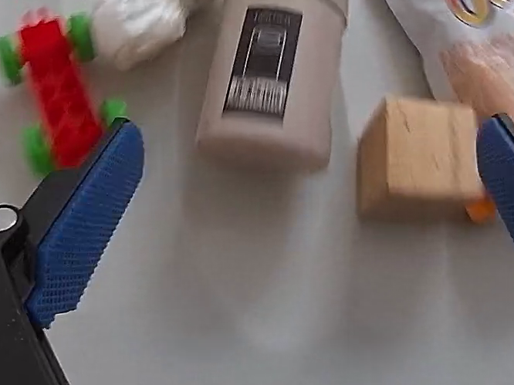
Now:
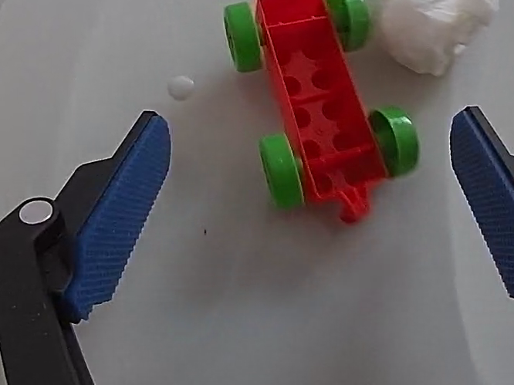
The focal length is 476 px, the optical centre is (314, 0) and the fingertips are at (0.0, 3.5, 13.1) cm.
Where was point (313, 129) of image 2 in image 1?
[62, 124]
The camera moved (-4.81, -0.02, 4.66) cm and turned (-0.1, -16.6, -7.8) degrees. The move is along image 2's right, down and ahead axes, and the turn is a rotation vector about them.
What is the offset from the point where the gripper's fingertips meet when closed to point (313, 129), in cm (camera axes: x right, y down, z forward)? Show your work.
In image 1: (62, 124)
Lens distortion: too large to triangulate
Depth by eye ≈ 11.5 cm
Right of the camera = (x − centre x) × depth ÷ focal length = (313 − 314) × 11.5 ÷ 476 = 0.0 cm
Down from the camera = (y − centre y) × depth ÷ focal length = (129 − 0) × 11.5 ÷ 476 = 3.1 cm
Offset = (right, down, depth) − fingertips = (0.0, 3.1, 11.5) − (0.0, 3.5, 13.1) = (0.0, -0.4, -1.6) cm
Is that point where the fingertips would close? yes
